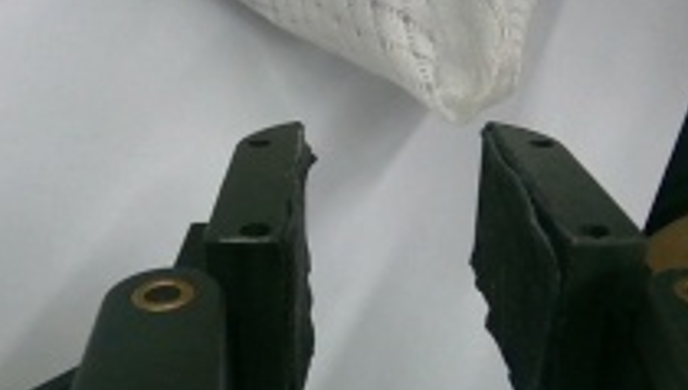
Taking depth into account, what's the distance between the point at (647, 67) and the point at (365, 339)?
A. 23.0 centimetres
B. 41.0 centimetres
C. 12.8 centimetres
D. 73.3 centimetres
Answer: C
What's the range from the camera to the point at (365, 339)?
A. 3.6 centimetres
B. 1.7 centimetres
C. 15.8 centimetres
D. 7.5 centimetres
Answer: C
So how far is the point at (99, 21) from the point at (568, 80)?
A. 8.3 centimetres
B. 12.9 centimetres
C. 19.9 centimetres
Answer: B
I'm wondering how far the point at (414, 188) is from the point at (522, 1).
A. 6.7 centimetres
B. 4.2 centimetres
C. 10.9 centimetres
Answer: A
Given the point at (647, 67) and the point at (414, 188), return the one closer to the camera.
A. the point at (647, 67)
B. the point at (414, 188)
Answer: B
